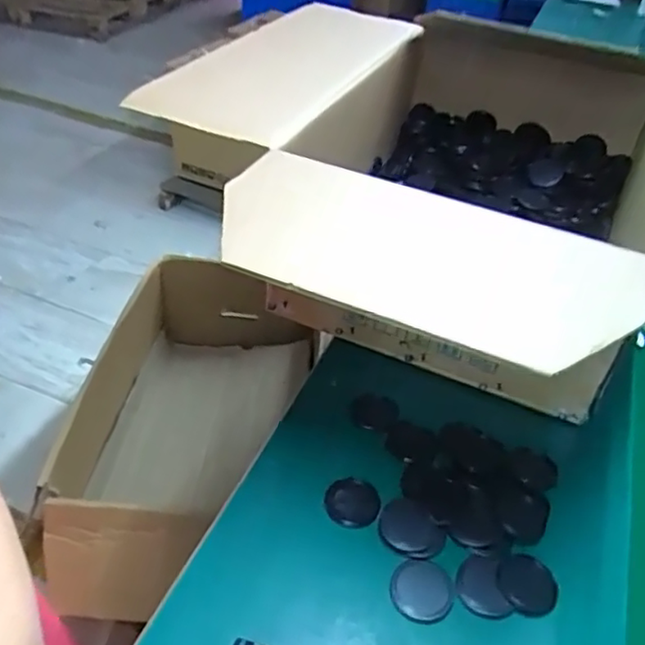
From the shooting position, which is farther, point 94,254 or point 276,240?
point 94,254

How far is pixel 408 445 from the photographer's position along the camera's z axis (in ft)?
2.107

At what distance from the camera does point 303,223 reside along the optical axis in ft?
2.333

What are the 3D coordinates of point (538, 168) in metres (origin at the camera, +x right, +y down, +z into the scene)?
(0.355, -0.254, 1.054)

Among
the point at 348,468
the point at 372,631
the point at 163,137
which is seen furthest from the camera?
the point at 163,137

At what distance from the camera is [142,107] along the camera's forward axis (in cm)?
69.4

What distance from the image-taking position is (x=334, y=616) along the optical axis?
0.520 meters

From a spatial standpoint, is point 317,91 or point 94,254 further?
point 94,254

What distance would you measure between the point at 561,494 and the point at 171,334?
119.2 cm

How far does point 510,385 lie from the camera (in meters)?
0.703

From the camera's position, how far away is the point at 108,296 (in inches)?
74.80

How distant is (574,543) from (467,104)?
2.918ft

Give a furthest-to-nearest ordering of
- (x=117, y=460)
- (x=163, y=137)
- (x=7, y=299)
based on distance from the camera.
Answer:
(x=163, y=137), (x=7, y=299), (x=117, y=460)

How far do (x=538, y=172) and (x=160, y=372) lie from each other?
890 mm

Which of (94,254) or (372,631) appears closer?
(372,631)

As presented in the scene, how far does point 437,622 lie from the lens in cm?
51.9

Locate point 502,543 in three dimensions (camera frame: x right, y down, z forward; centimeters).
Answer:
(15.9, 19.5, 56.6)

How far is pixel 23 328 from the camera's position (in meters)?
1.780

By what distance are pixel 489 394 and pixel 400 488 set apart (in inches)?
7.08

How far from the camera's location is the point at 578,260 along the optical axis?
58.1 centimetres

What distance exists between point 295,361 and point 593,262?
926 millimetres

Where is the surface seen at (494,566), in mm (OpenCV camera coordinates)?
(149, 211, 554)

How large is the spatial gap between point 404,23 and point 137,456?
37.42 inches
